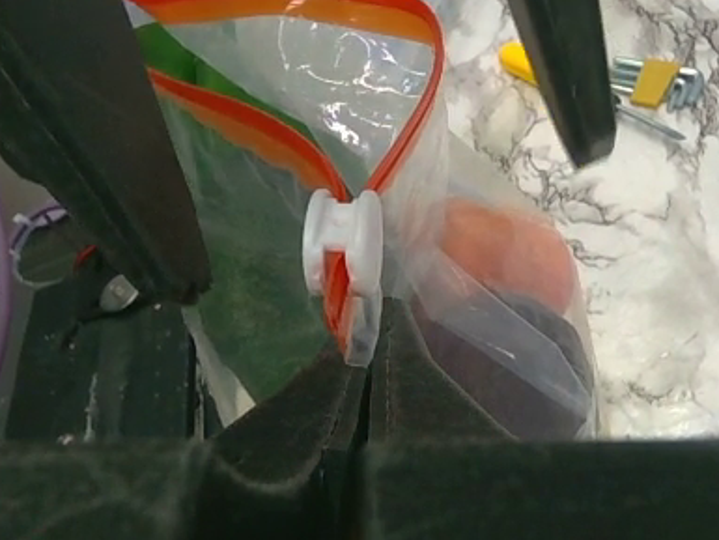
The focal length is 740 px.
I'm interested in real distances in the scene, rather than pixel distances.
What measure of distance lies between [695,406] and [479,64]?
0.923 ft

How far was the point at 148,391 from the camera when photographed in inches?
17.41

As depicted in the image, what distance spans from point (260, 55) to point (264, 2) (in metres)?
0.01

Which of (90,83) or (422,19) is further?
(422,19)

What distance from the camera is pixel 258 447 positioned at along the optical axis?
0.08 metres

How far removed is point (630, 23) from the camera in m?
0.47

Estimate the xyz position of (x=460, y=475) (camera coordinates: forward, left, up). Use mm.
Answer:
(33, -5, -9)

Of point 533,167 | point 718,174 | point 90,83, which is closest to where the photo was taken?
point 90,83

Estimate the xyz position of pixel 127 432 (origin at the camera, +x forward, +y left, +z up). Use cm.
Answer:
(43.1, 13.0, -9.1)

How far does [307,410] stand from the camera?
0.09 meters

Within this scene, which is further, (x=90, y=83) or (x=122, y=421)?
(x=122, y=421)

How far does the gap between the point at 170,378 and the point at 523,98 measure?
27.8cm

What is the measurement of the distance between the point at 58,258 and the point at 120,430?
17.7 centimetres

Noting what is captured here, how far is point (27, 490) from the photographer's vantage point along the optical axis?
1.36 inches

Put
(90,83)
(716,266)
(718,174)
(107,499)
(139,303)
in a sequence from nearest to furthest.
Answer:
(107,499) < (90,83) < (716,266) < (718,174) < (139,303)

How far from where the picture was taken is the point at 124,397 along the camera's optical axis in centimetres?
44.7

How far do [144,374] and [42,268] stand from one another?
0.523 feet

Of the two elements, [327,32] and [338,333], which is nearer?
[338,333]

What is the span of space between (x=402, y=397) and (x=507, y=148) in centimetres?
37.1

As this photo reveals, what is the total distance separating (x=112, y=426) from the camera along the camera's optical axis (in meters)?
0.43

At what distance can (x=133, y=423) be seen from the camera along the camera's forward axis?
17.03 inches

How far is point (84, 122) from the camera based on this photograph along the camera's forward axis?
0.295ft

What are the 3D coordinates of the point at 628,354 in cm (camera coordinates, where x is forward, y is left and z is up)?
(33.9, -12.6, -3.9)
